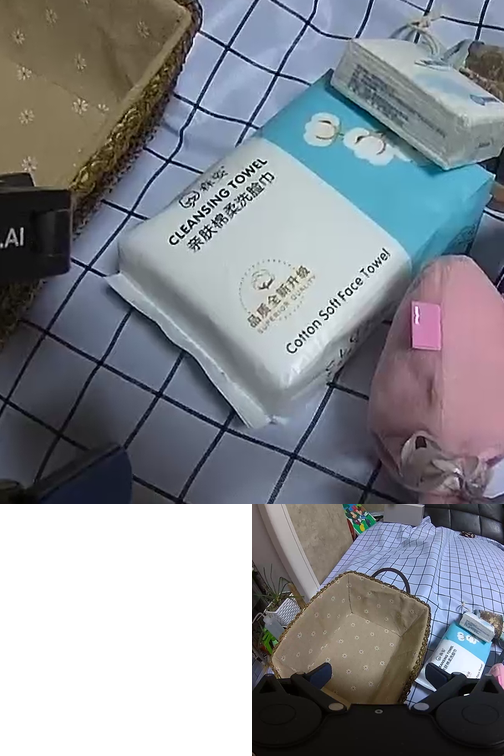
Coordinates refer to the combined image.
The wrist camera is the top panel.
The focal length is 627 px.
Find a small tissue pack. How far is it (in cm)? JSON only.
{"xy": [422, 101], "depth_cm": 25.3}
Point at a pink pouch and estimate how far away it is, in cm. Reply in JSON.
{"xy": [447, 380], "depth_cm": 21.1}
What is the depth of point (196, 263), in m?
0.246
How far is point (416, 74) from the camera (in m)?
0.256
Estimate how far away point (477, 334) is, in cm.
21.7
